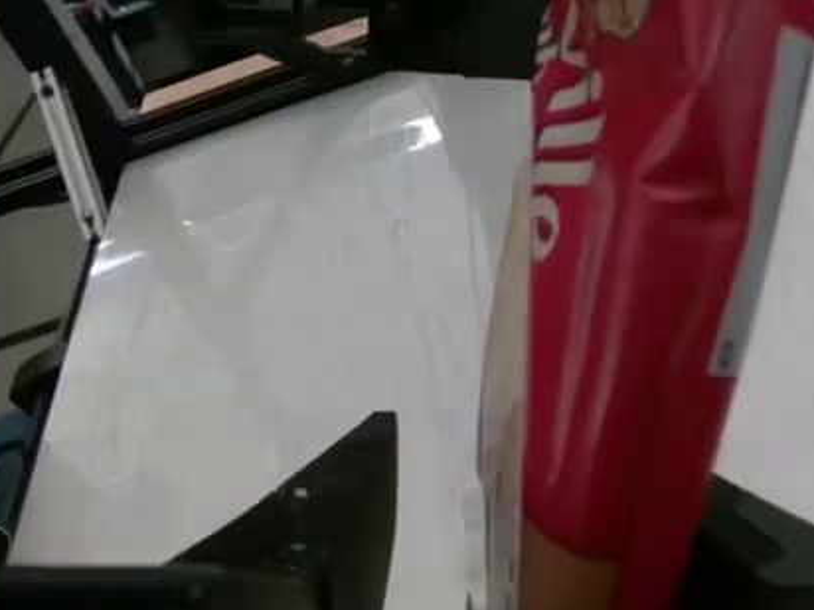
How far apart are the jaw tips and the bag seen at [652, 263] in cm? ~6.0 cm
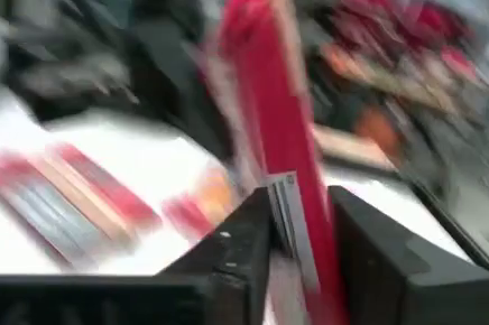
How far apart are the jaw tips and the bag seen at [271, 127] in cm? ~3.3 cm
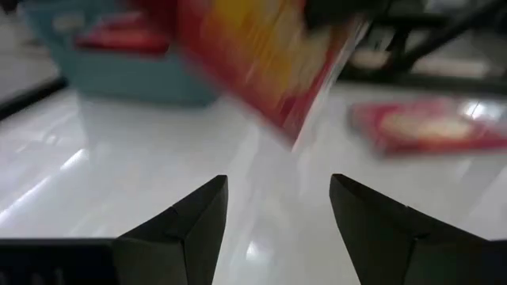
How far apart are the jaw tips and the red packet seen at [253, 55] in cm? ~6.5 cm
